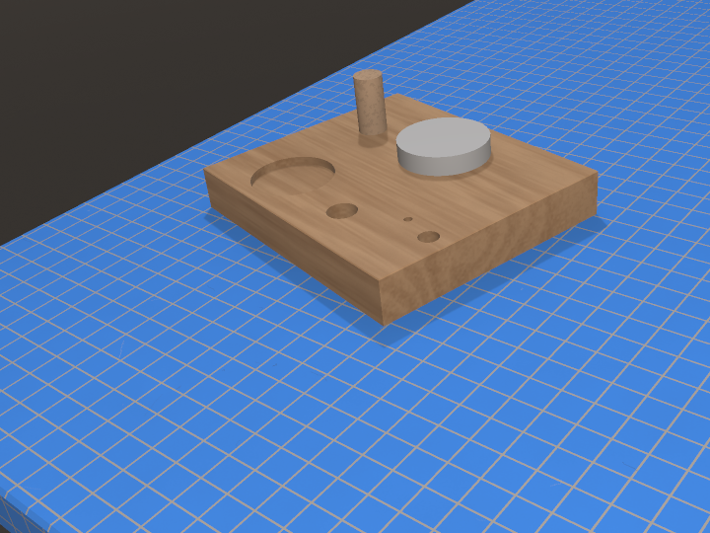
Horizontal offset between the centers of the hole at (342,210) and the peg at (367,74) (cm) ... 10.1cm
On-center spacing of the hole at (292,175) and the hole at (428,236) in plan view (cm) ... 10.8cm
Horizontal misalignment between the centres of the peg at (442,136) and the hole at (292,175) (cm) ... 8.6cm
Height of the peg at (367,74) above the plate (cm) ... 3.5cm
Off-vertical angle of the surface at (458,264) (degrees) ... 0°
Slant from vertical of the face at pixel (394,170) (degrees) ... 90°
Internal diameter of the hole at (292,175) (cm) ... 4.8cm
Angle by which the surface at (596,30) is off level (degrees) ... 0°
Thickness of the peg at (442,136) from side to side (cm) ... 5.3cm
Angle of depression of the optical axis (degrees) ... 32°
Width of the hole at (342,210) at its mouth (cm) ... 1.7cm
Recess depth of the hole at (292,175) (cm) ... 0.5cm
